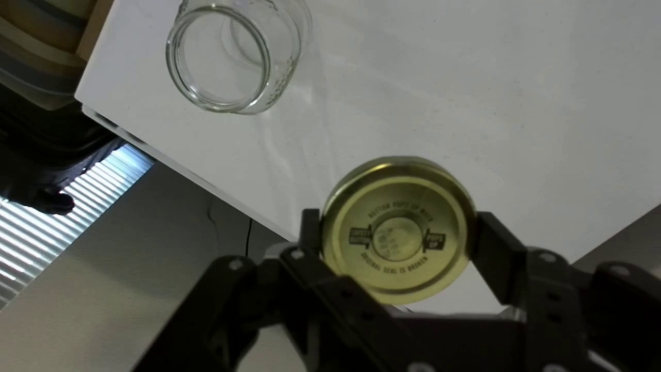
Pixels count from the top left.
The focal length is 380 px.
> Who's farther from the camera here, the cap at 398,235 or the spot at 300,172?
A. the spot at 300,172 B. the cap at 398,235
A
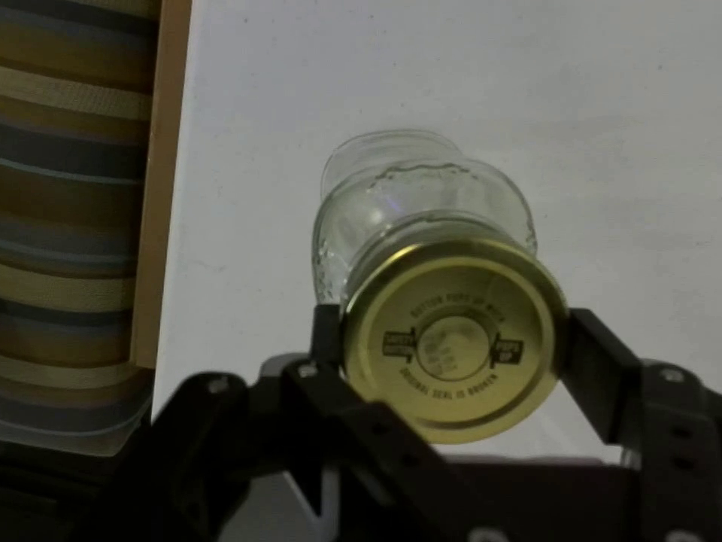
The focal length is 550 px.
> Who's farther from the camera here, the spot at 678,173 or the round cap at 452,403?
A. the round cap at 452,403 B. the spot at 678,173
B
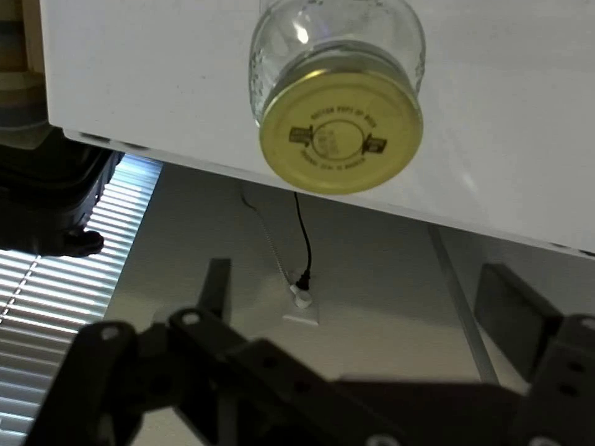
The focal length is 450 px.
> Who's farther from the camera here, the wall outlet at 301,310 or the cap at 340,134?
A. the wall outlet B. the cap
A
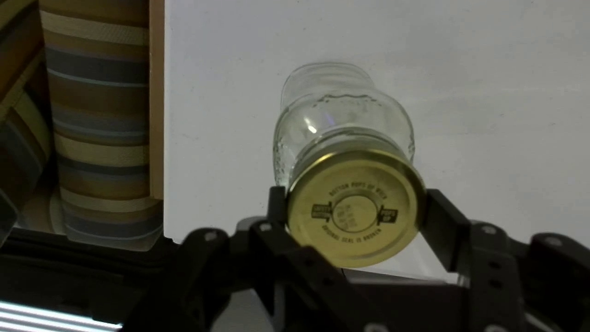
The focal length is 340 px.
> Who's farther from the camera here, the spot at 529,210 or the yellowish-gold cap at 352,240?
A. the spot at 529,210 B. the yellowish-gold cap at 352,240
A
